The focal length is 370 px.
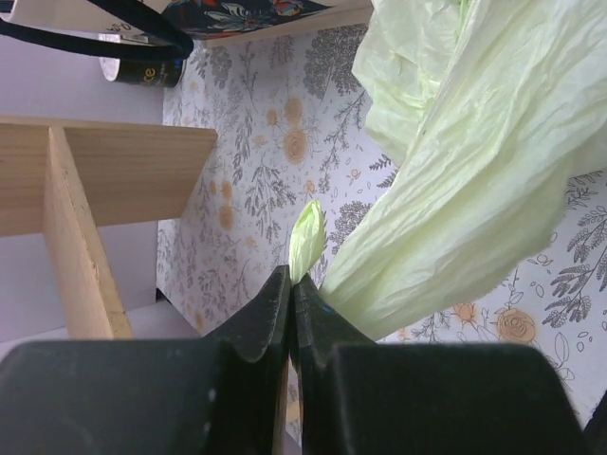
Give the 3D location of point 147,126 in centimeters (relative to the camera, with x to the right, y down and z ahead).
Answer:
(-19.5, -13.7, 48.7)

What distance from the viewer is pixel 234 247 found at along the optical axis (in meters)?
0.553

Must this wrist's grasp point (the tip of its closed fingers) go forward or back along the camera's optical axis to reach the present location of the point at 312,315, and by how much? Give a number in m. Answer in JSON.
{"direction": "back", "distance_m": 0.056}

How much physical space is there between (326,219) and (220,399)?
37.7 cm

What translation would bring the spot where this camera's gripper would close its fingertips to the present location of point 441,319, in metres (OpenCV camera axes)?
(0.128, 0.059, 0.172)

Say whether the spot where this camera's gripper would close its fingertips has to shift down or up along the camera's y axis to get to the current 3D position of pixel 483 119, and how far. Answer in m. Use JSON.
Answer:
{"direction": "up", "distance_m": 0.058}

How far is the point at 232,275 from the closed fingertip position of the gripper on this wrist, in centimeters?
43.0

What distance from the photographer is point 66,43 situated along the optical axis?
1.121 ft

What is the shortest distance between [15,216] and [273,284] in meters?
0.516

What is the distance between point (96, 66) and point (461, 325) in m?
0.653

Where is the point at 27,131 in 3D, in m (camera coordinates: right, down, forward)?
(-0.293, -0.109, 0.400)

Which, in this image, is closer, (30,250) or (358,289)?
(358,289)

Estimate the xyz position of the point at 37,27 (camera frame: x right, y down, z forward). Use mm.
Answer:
(-217, -171, 308)

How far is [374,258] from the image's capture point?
133mm

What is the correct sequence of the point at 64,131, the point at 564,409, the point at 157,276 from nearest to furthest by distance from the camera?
1. the point at 564,409
2. the point at 64,131
3. the point at 157,276

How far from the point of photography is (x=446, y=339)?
32.0 centimetres

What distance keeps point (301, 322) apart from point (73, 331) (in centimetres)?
45.8

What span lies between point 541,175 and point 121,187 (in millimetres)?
529

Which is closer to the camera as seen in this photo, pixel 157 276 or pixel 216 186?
pixel 216 186

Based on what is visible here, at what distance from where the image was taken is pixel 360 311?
137 mm

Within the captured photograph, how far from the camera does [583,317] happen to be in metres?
0.245

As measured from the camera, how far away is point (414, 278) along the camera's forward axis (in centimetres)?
13.2

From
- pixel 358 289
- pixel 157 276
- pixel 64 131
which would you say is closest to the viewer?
pixel 358 289

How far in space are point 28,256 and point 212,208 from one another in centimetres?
33.5

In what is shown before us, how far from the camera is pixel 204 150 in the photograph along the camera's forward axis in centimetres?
56.4

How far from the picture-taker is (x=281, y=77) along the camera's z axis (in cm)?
43.5
